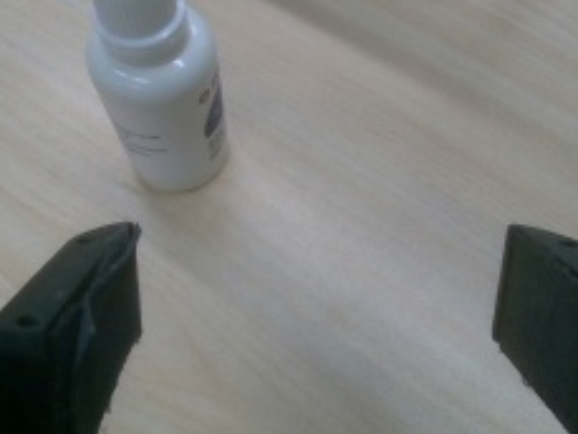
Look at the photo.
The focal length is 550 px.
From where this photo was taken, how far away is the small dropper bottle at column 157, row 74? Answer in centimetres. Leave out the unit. 12.1
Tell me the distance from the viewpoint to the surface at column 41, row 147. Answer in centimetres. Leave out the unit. 17.4
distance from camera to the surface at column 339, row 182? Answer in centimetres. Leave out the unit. 17.3
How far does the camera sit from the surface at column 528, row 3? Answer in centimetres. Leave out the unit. 20.2
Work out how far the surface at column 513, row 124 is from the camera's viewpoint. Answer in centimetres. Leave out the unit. 18.3
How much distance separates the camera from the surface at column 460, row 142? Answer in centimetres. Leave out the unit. 18.0
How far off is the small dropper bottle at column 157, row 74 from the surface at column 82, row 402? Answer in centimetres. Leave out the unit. 7.5
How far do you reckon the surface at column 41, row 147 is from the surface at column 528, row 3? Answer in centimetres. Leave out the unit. 17.8
